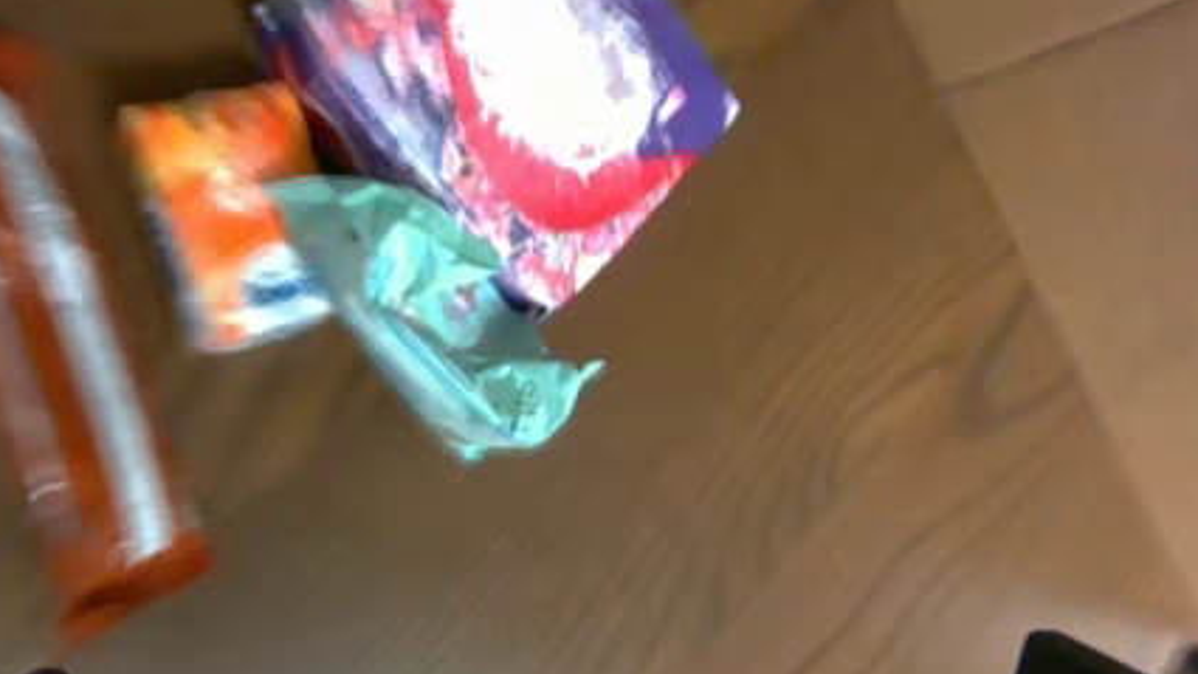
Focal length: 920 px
**I'm wondering whether the green wrapper is less wide than 0.03 metres. Reply YES or NO.**
NO.

**What's the biggest dimension of the green wrapper? [metres]**
Approx. 0.113 metres.

**How far apart, point to point, are the small orange packet @ (218, 207) and the orange-red packet @ (26, 362)? [metres]**
Approx. 0.071 metres.

